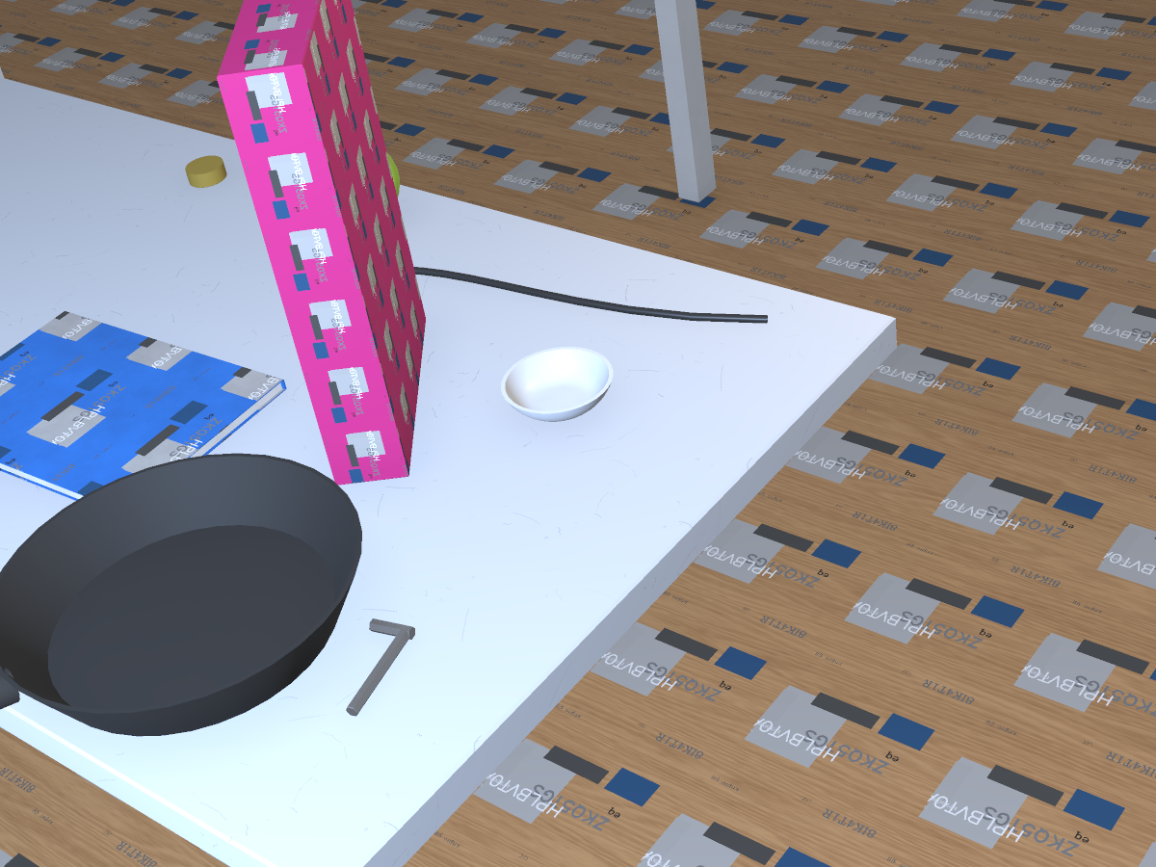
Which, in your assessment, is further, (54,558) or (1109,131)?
(1109,131)

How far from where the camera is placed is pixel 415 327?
1.319 metres

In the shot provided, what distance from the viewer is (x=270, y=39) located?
106.4 centimetres

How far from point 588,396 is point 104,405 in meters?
0.372

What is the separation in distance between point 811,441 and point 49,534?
4.303 ft

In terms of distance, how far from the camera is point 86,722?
1.041 metres

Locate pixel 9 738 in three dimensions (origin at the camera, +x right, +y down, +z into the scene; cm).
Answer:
(-67.0, 35.9, 206.4)

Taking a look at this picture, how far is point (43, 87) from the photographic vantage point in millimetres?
3576

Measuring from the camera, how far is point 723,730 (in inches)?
75.26

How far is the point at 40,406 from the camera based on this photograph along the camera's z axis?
1337 mm

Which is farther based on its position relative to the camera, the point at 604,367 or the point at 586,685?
the point at 586,685

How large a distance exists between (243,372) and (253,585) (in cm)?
24.6

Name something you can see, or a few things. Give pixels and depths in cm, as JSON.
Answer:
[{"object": "hex key", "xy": [383, 662], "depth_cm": 105.9}, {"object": "box", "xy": [329, 224], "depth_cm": 109.3}]

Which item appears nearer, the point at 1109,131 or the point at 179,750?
the point at 179,750

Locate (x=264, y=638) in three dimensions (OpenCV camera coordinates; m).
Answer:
(-0.196, 0.128, 1.097)

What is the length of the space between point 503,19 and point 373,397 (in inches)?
97.40

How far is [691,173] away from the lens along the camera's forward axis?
9.162 feet

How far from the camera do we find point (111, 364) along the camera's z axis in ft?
4.493
